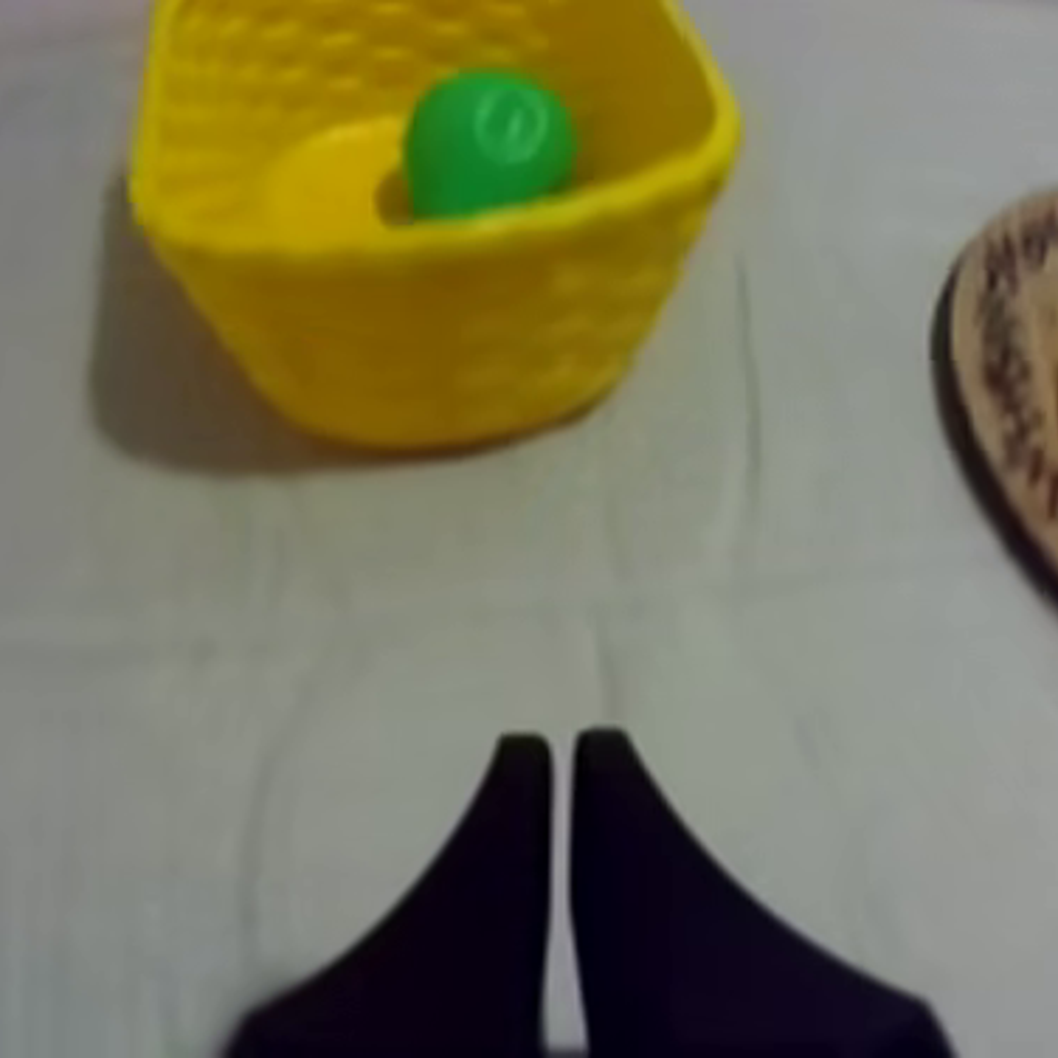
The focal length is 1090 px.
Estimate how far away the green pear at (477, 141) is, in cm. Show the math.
Actual size ≈ 6.8 cm
Edges: (403, 157), (571, 121)
Apparent size = √((571 - 403)² + (157 - 121)²) = 172 px
Depth = focal length · actual size / apparent size = 1090 · 6.8 / 172 = 43.1 cm
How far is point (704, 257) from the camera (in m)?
0.451
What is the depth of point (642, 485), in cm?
37.9
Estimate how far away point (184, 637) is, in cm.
33.9
